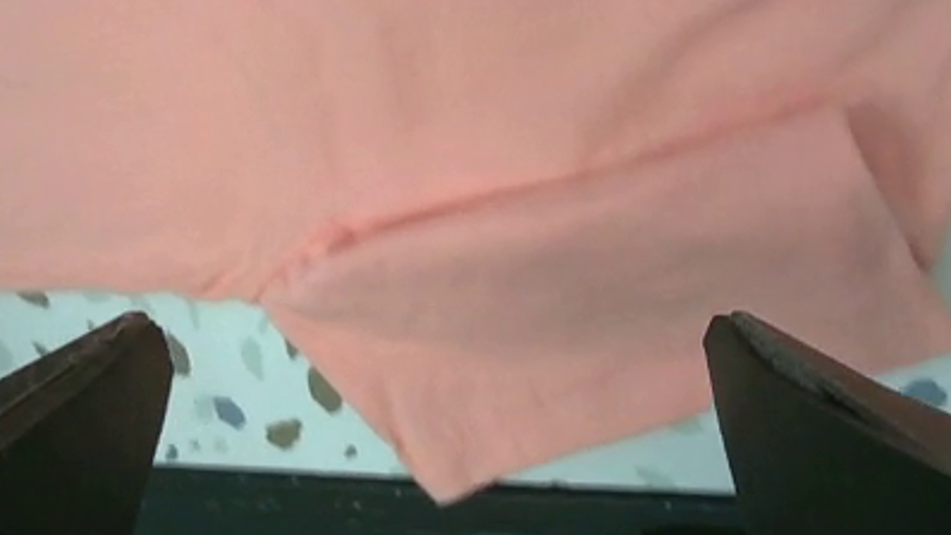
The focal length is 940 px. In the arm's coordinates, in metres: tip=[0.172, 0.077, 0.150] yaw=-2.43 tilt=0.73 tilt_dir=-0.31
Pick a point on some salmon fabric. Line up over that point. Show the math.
Salmon fabric: at (510, 3)
Spot straight below the gripper: (645, 164)
Offset right in the picture ≈ -0.042 m
Offset up in the picture ≈ 0.044 m
Picture right, in the arm's axes = (cos(yaw), sin(yaw)) = (cos(-2.43), sin(-2.43)) = (-0.757, -0.653)
Picture up, in the arm's axes = (-sin(yaw), cos(yaw)) = (0.653, -0.757)
Move = offset right * picture right + offset up * picture up = -0.042 * (-0.757, -0.653) + 0.044 * (0.653, -0.757) = (0.061, -0.006) m
Target = tip + move = (0.172, 0.077) + (0.061, -0.006) = (0.233, 0.071) m
Length of the move = sqrt(0.061^2 + (-0.006)^2) = 0.061 m
Already lined up (within 0.02 m)? 0.061 >= 0.02, so no
